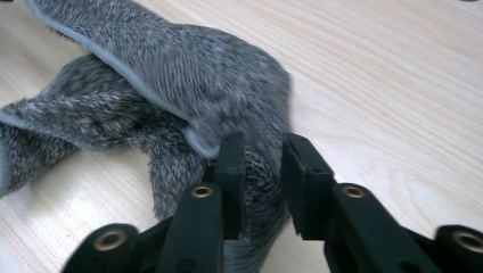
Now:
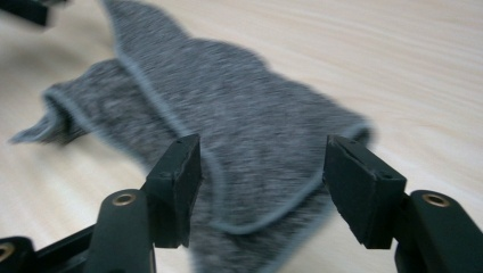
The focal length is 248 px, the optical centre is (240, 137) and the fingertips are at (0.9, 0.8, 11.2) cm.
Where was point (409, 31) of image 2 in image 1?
[415, 56]
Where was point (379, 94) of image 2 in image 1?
[377, 136]
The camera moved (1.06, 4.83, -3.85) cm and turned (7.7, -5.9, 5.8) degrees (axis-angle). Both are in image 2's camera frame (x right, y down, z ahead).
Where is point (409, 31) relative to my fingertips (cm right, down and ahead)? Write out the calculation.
In image 1: (415, 56)
Lens distortion: small
Corrected for the turn = (415, 56) rotated by (-7.7, 5.9, -5.8) degrees = (440, 68)
Disparity in y = 68 - 31 = 37 px
Pixels from centre = 68 - 137 = -69 px
Depth = (focal length · move down - pixels from centre · move ahead) / disparity = (248 · 4.83 - (-69) · (-3.85)) / 37 = (1197.84 - 265.65) / 37 = 932.19 / 37 = 25.2 cm
Right of the camera ≈ 17.4 cm
Down from the camera ≈ -10.9 cm
Offset = (right, down, depth) - fingertips = (17.4, -10.9, 25.2) - (0.9, 0.8, 11.2) = (16.5, -11.7, 14.0) cm
Between the fingers? no
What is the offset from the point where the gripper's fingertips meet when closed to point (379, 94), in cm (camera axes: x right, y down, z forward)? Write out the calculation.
In image 1: (377, 136)
Lens distortion: small
Corrected for the turn = (377, 136) rotated by (-7.7, 5.9, -5.8) degrees = (414, 154)
Disparity in y = 154 - 94 = 60 px
Pixels from centre = 154 - 137 = 17 px
Depth = (focal length · move down - pixels from centre · move ahead) / disparity = (248 · 4.83 - 17 · (-3.85)) / 60 = (1197.84 - (-65.45)) / 60 = 1263.29 / 60 = 21.1 cm
Right of the camera = (x - centre x) · depth / focal length = (379 - 240) · 21.1 / 248 = 11.8 cm
Down from the camera = (y - centre y) · depth / focal length = (94 - 137) · 21.1 / 248 = -3.7 cm
Offset = (right, down, depth) - fingertips = (11.8, -3.7, 21.1) - (0.9, 0.8, 11.2) = (10.9, -4.5, 9.9) cm
Between the fingers? no
